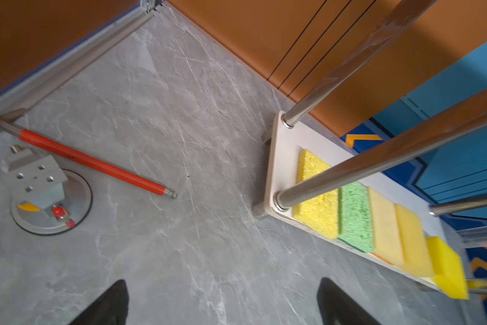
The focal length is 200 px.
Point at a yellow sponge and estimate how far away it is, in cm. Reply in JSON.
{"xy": [385, 223], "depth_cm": 35.8}
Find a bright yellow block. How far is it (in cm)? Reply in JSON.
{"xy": [448, 278], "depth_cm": 37.0}
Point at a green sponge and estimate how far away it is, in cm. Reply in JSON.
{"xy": [355, 215], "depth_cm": 33.1}
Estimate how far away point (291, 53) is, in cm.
49.2
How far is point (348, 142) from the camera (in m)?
0.61
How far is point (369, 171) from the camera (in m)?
0.19
